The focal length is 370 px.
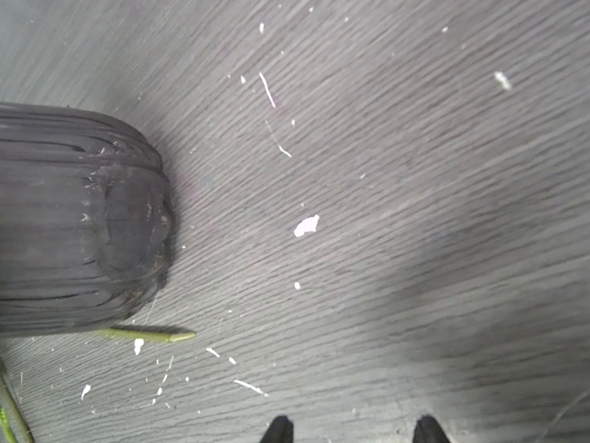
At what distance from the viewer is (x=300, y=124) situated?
14.4 cm

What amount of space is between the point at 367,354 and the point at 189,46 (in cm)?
15.8

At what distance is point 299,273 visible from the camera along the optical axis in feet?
0.48

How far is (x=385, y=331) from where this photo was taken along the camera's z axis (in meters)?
0.12

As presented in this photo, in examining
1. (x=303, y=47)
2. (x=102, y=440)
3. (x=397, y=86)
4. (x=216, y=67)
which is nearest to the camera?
(x=397, y=86)

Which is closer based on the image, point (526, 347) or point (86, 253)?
point (526, 347)

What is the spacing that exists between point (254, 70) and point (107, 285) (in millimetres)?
113

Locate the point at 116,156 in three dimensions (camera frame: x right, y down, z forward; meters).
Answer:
(-0.081, -0.028, 0.187)

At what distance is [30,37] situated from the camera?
322mm

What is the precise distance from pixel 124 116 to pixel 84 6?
0.09m

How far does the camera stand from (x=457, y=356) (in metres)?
0.10

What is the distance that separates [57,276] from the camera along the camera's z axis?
175 mm

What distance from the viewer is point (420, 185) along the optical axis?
0.11 m

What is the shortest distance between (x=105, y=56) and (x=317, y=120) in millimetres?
171

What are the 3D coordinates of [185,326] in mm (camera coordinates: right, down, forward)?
(-52, 49, 194)

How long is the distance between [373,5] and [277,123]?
55mm

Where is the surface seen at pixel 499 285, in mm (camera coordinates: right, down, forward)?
(58, 17, 96)

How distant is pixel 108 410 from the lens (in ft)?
0.81

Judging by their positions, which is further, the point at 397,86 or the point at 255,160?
the point at 255,160

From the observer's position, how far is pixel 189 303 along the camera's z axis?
192 mm

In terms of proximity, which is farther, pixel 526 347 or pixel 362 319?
pixel 362 319

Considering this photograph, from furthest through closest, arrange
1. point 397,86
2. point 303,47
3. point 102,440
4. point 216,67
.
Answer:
point 102,440
point 216,67
point 303,47
point 397,86

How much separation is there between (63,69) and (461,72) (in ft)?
0.92
